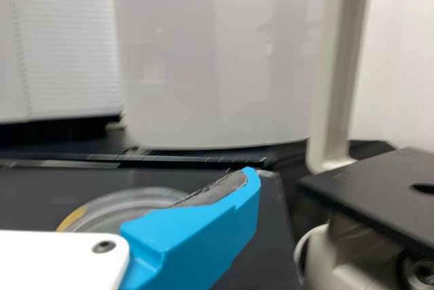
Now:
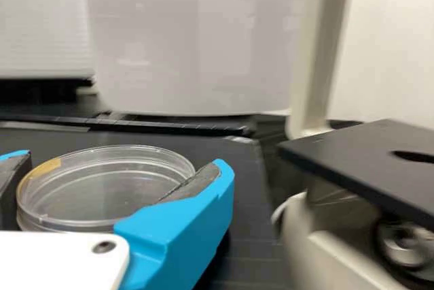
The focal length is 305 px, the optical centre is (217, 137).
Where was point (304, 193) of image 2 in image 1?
[326, 226]
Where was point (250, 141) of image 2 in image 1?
[271, 173]
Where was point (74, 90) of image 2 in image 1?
[103, 126]
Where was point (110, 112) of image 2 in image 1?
[137, 147]
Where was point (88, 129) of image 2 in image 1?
[118, 165]
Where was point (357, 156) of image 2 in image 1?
[377, 191]
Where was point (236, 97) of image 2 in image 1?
[256, 129]
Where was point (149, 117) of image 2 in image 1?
[174, 151]
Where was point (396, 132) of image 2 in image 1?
[417, 163]
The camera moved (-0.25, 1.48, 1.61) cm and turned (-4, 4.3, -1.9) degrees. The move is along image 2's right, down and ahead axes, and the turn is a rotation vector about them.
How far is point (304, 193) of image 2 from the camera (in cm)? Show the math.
Match in image 1: (326, 226)
Lens distortion: small
With the camera's turn undone = (326, 226) rotated by (4, -4.3, 1.9) degrees = (297, 205)
Parallax in y = 205 − 193 = 12 px
Pixels from centre = 205 − 137 = 68 px
Depth = (focal length × move down − pixels from centre × move ahead) / parallax = (305 × 1.48 − 68 × 1.61) / 12 = (451.4 − 109.48) / 12 = 341.92 / 12 = 28.5 cm
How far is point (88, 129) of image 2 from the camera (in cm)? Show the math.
Match in image 1: (118, 165)
Lens distortion: small
With the camera's turn undone = (118, 165) rotated by (4, -4.3, 1.9) degrees = (92, 140)
Parallax in y = 140 − 129 = 11 px
Pixels from centre = 140 − 137 = 3 px
Depth = (focal length × move down − pixels from centre × move ahead) / parallax = (305 × 1.48 − 3 × 1.61) / 11 = (451.4 − 4.83) / 11 = 446.57 / 11 = 40.6 cm
